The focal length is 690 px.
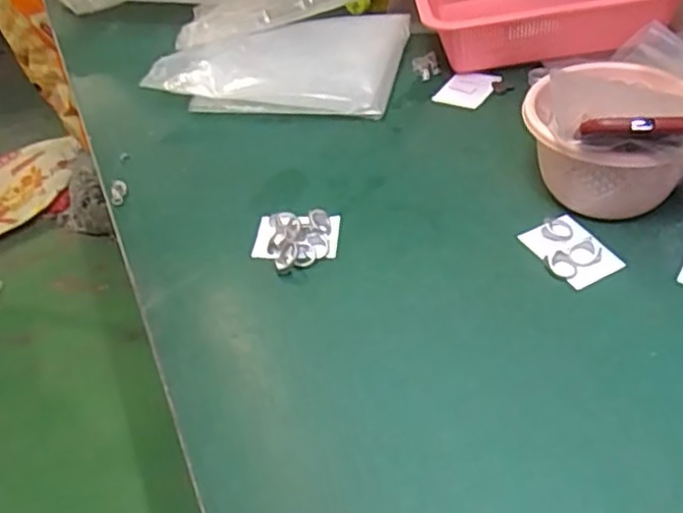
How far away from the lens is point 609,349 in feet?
1.60

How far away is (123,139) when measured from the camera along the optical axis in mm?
750

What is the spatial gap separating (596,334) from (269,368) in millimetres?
240

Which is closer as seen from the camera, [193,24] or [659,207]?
[659,207]

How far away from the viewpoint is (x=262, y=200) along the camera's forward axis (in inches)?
25.47

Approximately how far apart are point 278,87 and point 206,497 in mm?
459

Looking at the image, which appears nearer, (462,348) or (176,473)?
(462,348)

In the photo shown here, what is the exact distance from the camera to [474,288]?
0.54 metres

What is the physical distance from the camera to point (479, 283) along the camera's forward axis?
54.7 cm

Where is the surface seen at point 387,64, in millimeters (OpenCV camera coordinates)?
(51, -212, 757)

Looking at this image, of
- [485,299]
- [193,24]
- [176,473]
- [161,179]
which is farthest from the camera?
[176,473]

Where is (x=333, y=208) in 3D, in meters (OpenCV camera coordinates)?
(-0.007, -0.045, 0.644)

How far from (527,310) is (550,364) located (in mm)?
52

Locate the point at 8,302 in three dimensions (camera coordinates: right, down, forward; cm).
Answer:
(-77.3, 10.7, 166.0)

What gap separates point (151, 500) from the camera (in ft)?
4.05

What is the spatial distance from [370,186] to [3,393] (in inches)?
45.35

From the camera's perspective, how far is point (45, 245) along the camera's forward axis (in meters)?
1.79

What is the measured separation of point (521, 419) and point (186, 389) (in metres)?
0.23

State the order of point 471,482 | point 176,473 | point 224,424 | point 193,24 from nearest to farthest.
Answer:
point 471,482 → point 224,424 → point 193,24 → point 176,473

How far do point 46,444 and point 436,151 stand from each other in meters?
1.06

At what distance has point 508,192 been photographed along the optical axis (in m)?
0.62

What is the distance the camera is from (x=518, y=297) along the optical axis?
532mm

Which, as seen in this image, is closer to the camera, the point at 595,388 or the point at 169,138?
the point at 595,388
